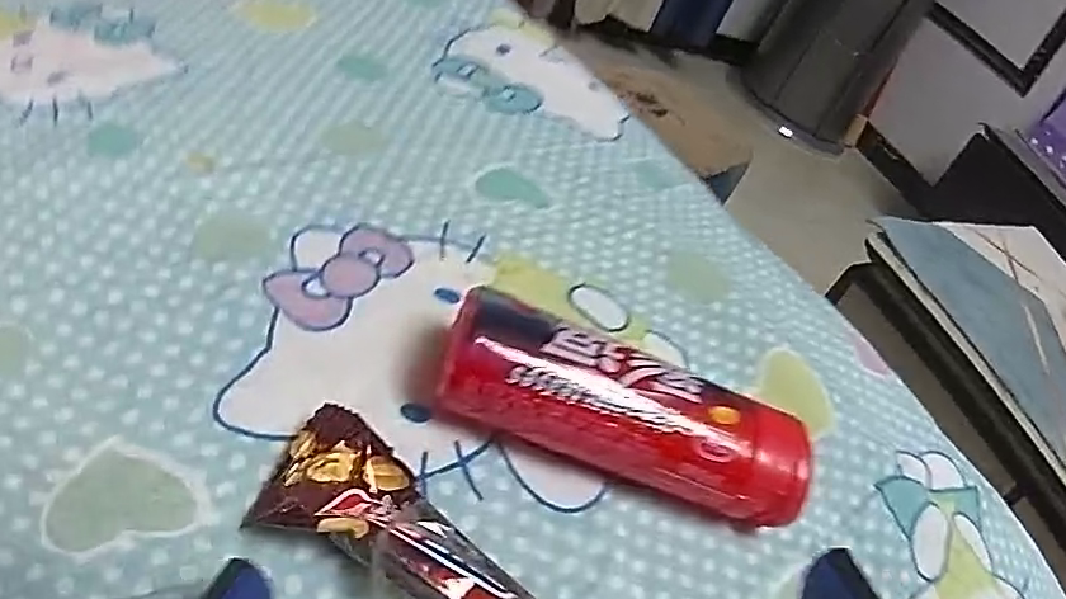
Quick one: the red tube at (622, 411) narrower than 56 mm?
A. Yes
B. No
A
From the red tube at (622, 411), is the dark brown snack wrapper at (434, 564) down or up in the frame?
A. up
B. down
B
Relative position in the image: is the dark brown snack wrapper at (434, 564) right or left of the red tube at (622, 411)?
A. right
B. left
B
